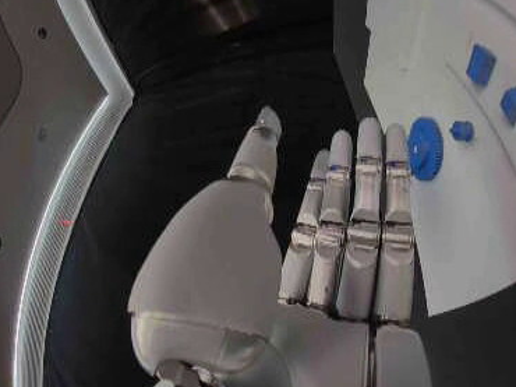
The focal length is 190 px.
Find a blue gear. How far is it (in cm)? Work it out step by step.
Location: (424, 150)
Opposite edges: (425, 118), (425, 180)
Apparent size = 180 − 118 = 62 px
True size ≈ 5.8 cm
Depth = focal length × true size / apparent size = 190 × 5.8 / 62 = 17.8 cm
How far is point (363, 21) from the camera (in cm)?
30.3
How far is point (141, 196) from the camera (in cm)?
100.1
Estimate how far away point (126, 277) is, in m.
0.81
